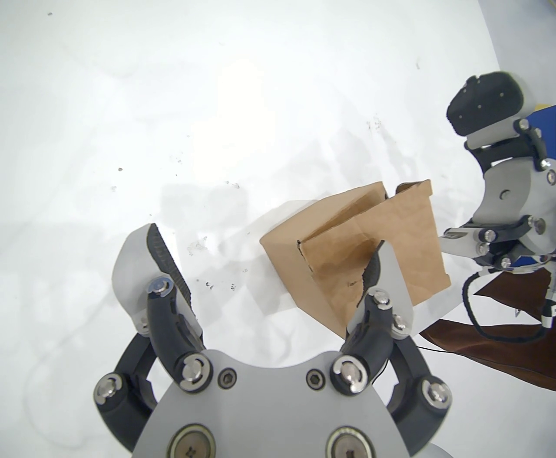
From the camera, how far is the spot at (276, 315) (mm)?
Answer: 203
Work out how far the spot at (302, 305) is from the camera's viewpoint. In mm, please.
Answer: 190
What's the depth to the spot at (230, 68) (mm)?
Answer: 184
